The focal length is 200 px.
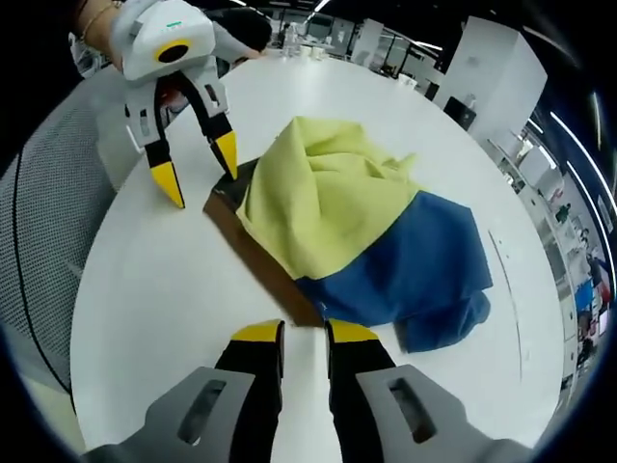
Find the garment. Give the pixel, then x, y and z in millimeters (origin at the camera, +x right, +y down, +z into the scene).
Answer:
(362,227), at (41, -4, 141)

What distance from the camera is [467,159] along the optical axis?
17.61 inches

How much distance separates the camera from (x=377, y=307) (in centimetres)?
13.5

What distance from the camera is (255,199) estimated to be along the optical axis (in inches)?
6.63

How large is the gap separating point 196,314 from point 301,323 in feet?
0.253

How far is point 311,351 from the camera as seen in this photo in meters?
0.127

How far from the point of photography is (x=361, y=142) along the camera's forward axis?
19.3 cm

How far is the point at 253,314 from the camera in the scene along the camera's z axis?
0.134 m

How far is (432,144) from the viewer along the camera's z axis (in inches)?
16.20

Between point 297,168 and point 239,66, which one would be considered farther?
point 239,66

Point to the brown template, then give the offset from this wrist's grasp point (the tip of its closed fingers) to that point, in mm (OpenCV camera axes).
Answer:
[253, 243], offset (-53, -46, 35)

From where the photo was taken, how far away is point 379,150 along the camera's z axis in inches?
7.97

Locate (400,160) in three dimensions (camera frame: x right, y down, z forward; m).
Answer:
(0.110, -0.082, 0.204)

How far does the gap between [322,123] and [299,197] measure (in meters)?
0.085

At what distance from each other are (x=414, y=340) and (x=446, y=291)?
0.048 m

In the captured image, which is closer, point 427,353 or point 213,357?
point 213,357

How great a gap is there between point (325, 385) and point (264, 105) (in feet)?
1.381

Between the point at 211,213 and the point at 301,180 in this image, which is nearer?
the point at 301,180

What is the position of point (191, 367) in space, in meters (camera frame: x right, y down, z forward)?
(-0.078, 0.093, 0.102)
